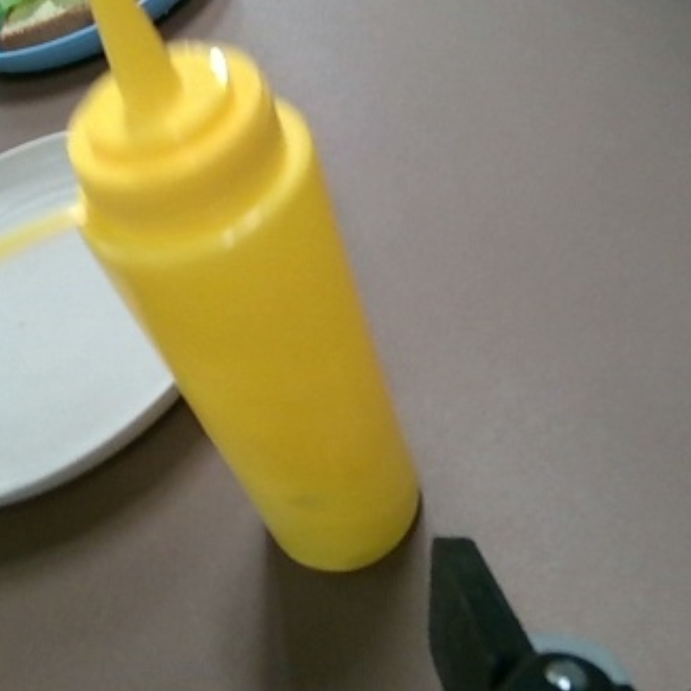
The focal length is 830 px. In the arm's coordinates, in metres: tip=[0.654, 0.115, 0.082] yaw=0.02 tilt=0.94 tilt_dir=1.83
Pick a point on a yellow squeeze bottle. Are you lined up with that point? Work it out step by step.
Yellow squeeze bottle: pixel (211, 224)
Spot straight below the gripper: (305, 680)
Gap right in the image ~ 0.023 m, after correcting for the viewing angle (in raw pixels, the point is left of the landing spot)
Gap up in the image ~ 0.031 m
Image right, in the arm's axes = (cos(yaw), sin(yaw)) = (cos(0.02), sin(0.02)) = (1.000, 0.020)
Image up, in the arm's axes = (-sin(yaw), cos(yaw)) = (-0.020, 1.000)
Move = gap right * image right + gap up * image up = 0.023 * (1.000, 0.020) + 0.031 * (-0.020, 1.000) = (0.022, 0.031) m
Target = tip + move = (0.654, 0.115) + (0.022, 0.031) = (0.676, 0.146) m
Distance to move = sqrt(0.022**2 + 0.031**2) = 0.038 m
Lined up (within 0.02 m)? 0.038 >= 0.02, so no
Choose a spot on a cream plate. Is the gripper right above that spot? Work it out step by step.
Cream plate: pixel (26, 377)
Spot straight below the gripper: (305, 680)
Gap right in the image ~ -0.106 m
Gap up in the image ~ 0.122 m
Image right, in the arm's axes = (cos(yaw), sin(yaw)) = (cos(0.02), sin(0.02)) = (1.000, 0.020)
Image up, in the arm's axes = (-sin(yaw), cos(yaw)) = (-0.020, 1.000)
Move = gap right * image right + gap up * image up = -0.106 * (1.000, 0.020) + 0.122 * (-0.020, 1.000) = (-0.108, 0.120) m
Target = tip + move = (0.654, 0.115) + (-0.108, 0.120) = (0.546, 0.235) m
Distance to move = sqrt((-0.108)**2 + 0.120**2) = 0.161 m
Lined up (within 0.02 m)? 0.161 >= 0.02, so no
